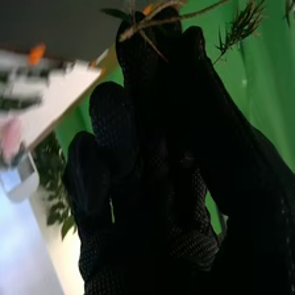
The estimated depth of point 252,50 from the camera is 1.119m.
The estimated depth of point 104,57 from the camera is 0.300m.
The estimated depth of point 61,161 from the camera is 2.586m.
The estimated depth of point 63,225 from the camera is 2.744m.
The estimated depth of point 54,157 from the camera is 2.506m.
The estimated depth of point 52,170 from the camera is 2.547m.
